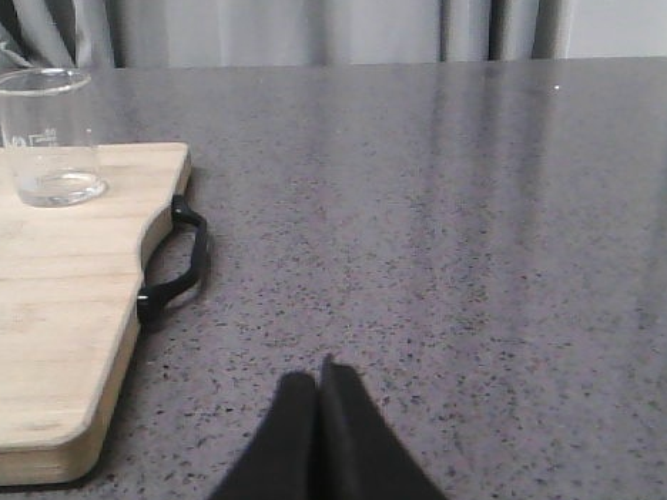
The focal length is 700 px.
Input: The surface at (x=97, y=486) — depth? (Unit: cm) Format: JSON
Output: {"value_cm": 21.1}
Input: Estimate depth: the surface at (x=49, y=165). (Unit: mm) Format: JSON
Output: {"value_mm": 350}
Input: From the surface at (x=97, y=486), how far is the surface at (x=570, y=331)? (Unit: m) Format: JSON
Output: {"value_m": 0.184}
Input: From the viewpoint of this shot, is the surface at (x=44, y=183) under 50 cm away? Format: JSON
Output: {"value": true}
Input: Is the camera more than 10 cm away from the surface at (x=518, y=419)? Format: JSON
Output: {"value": true}
